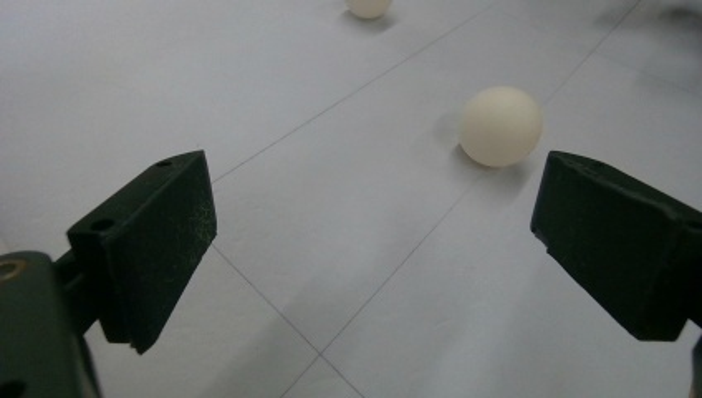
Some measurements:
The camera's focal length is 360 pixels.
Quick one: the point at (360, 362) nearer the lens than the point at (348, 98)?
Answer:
Yes
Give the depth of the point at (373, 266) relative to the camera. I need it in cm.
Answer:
Around 15.0 cm
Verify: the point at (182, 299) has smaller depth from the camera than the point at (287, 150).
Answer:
Yes
